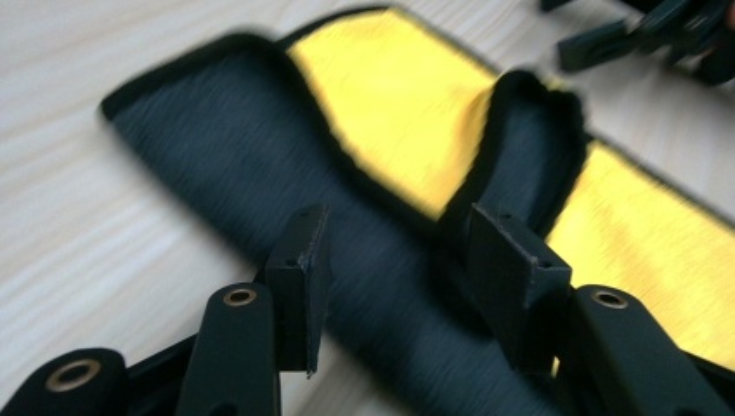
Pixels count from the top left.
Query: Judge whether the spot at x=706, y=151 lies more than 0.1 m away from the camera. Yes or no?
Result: Yes
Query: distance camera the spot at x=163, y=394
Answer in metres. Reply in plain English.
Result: The distance between the lens and the spot at x=163, y=394 is 0.06 m.
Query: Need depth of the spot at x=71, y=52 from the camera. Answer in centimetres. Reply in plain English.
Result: The spot at x=71, y=52 sits 17 cm from the camera.
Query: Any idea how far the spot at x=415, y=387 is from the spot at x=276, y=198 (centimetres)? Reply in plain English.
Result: distance from the spot at x=415, y=387 to the spot at x=276, y=198 is roughly 8 cm
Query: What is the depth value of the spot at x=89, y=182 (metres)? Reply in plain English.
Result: From the viewpoint of this photo, the spot at x=89, y=182 is 0.14 m away.
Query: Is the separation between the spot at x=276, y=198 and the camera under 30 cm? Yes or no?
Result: Yes
